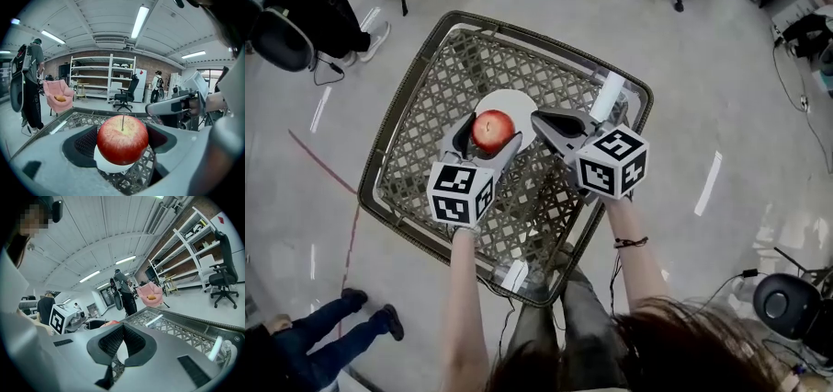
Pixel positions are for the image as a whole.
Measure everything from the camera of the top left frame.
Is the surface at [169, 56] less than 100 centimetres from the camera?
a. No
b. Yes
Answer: a. No
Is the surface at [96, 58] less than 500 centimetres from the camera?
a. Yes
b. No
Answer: a. Yes
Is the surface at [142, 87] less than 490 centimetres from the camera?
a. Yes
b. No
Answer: a. Yes
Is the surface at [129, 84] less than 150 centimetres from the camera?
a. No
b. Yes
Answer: a. No
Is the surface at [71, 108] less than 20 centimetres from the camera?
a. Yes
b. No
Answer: b. No
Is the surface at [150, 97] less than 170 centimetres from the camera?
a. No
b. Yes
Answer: a. No
